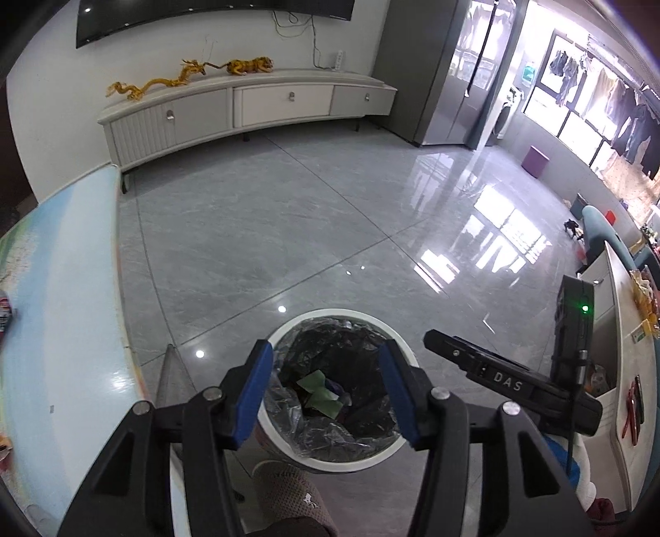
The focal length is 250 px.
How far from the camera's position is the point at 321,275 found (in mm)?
792

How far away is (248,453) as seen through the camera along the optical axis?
0.456 meters

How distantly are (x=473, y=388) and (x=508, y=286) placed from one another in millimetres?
570

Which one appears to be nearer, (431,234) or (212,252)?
(212,252)

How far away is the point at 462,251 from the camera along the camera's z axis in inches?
39.30

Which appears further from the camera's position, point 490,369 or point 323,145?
point 323,145

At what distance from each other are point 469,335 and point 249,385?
2.784 ft

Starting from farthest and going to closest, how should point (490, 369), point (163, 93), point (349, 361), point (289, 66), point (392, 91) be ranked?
point (392, 91), point (289, 66), point (163, 93), point (349, 361), point (490, 369)

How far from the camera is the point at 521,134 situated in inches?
91.95

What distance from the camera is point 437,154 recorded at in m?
1.682

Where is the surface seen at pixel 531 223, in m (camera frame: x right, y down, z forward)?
(1.535, -0.416, 1.410)

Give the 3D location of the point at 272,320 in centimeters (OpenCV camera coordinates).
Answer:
(-14.8, 11.4, 67.2)

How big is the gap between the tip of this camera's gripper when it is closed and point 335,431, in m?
0.231

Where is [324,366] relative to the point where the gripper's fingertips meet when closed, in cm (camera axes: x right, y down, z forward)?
(-0.4, 12.9, 32.6)

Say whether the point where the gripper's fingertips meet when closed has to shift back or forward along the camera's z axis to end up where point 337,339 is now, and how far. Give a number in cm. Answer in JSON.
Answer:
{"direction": "forward", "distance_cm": 27.9}

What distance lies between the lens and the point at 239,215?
89.2 centimetres

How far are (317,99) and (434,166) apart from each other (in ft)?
2.929

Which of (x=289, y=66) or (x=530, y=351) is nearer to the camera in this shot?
(x=530, y=351)

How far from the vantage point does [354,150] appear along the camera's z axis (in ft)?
4.532

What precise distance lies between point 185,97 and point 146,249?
691 mm

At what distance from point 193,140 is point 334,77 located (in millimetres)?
878

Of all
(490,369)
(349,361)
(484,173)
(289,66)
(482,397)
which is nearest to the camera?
(490,369)

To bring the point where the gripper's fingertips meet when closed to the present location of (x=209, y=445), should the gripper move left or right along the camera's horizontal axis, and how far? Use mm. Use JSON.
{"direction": "left", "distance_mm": 32}

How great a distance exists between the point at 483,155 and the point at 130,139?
296.5cm

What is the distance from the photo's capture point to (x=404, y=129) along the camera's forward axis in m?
1.610

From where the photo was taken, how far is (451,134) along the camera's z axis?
1712 millimetres

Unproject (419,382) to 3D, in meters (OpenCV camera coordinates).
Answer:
(0.035, 0.039, 0.086)
